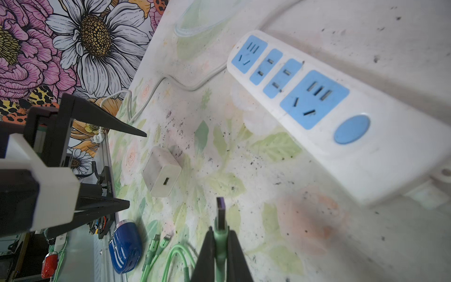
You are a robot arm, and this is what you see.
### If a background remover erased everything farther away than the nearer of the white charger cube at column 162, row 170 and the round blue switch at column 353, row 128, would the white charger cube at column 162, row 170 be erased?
Yes

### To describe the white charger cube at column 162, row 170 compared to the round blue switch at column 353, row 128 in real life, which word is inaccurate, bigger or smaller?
Smaller

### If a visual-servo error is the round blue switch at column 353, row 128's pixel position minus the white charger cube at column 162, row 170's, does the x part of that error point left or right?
Right

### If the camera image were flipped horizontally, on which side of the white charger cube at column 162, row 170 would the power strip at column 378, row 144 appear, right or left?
Left

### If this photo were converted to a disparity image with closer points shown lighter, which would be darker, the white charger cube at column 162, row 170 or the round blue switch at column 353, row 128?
The white charger cube

